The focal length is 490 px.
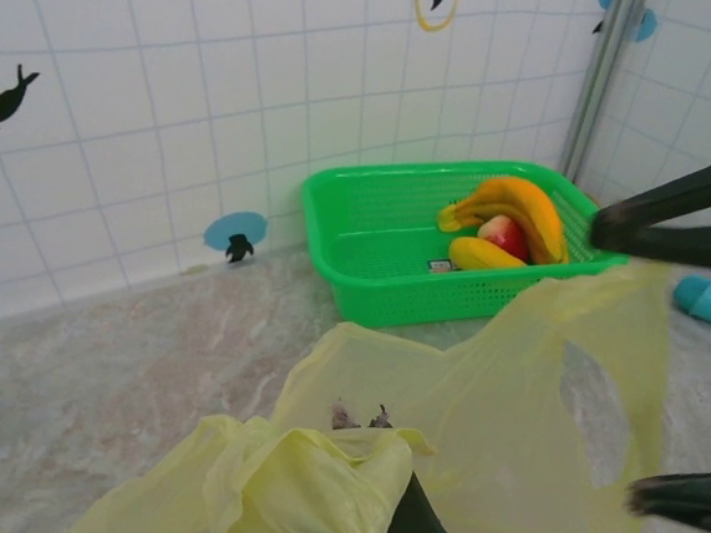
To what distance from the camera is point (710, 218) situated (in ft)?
2.403

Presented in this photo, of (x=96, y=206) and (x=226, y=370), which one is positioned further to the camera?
(x=96, y=206)

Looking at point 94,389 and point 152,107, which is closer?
point 94,389

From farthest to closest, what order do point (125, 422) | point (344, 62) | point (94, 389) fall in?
1. point (344, 62)
2. point (94, 389)
3. point (125, 422)

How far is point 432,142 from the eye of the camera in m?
0.760

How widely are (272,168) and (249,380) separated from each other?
0.954 feet

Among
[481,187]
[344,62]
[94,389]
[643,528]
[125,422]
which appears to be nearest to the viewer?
[643,528]

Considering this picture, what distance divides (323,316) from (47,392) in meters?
0.300

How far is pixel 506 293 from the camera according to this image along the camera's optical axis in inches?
21.85

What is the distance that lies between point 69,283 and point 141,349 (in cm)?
16.0

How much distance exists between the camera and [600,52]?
2.626 feet

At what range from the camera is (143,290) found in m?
0.626

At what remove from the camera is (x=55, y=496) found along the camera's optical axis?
40.5cm

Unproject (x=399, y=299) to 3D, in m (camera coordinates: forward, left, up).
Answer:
(0.526, -0.047, -0.036)

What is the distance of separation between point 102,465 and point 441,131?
619 millimetres

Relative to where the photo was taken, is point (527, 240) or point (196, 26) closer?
point (196, 26)

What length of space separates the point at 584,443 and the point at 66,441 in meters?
0.487

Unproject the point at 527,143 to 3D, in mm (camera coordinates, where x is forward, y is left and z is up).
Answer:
(859, -303, 215)

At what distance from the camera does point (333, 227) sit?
703 mm

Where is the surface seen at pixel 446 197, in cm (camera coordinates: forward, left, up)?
(72.9, -13.6, 10.2)

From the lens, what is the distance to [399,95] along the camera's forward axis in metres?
0.687

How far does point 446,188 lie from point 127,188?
0.430 meters

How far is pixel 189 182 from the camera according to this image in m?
0.617
